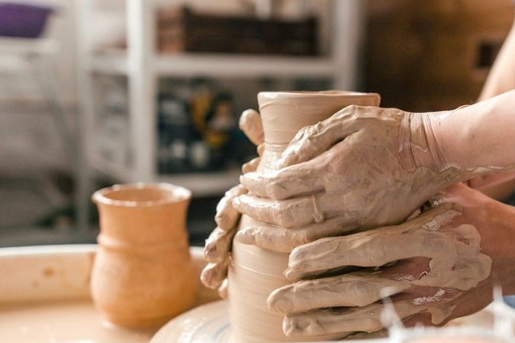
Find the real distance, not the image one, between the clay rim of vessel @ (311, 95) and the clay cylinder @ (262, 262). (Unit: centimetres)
11.8 cm

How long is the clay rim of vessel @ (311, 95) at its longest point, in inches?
3.2 in

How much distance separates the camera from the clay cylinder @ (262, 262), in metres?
0.616 m

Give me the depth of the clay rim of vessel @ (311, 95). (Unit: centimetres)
61.0 cm

